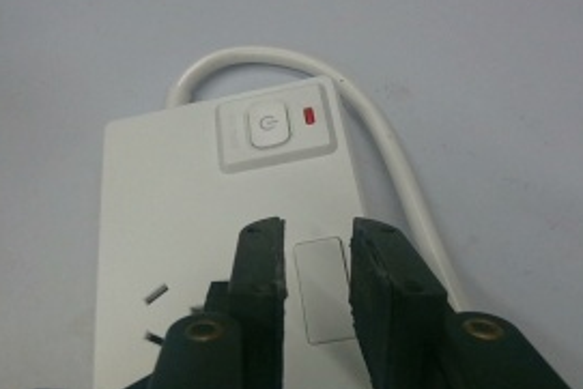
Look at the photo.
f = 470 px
How wide is the square switch, so I know how far to open the claw (cm)? Answer in JSON. -> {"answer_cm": 1.2}
